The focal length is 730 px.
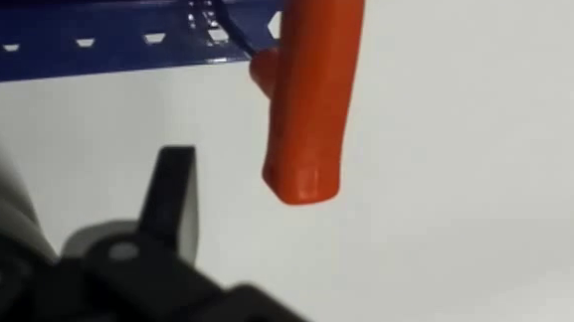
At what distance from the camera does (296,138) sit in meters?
0.204

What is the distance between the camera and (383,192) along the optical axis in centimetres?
40.5

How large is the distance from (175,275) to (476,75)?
0.300 m

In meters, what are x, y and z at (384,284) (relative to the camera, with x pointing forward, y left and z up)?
(0.455, -0.061, -0.077)

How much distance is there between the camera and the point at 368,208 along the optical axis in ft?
1.343

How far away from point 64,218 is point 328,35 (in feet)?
0.712

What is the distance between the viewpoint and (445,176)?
0.412 m

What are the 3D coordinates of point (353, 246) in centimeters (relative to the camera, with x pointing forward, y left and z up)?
(42.5, -3.9, -5.0)

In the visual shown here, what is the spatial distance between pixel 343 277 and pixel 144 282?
1.131 ft

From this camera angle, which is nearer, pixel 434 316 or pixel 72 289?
pixel 72 289

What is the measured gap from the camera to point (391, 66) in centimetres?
35.5

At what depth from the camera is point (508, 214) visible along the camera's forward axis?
450 mm

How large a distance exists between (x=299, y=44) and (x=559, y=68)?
246 mm

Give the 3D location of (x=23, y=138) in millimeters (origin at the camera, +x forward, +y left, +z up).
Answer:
(330, 119, 10)

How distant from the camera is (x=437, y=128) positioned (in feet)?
1.275

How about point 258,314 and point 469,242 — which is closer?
point 258,314

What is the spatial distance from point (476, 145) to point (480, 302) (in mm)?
145

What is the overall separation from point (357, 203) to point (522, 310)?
19.5cm

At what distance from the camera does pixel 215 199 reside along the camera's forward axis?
379 millimetres

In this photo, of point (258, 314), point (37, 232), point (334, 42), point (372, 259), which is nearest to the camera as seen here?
point (258, 314)

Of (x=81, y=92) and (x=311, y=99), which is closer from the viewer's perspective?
(x=311, y=99)

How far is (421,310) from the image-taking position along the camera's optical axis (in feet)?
1.590

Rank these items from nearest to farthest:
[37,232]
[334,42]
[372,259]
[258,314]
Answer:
1. [258,314]
2. [334,42]
3. [37,232]
4. [372,259]
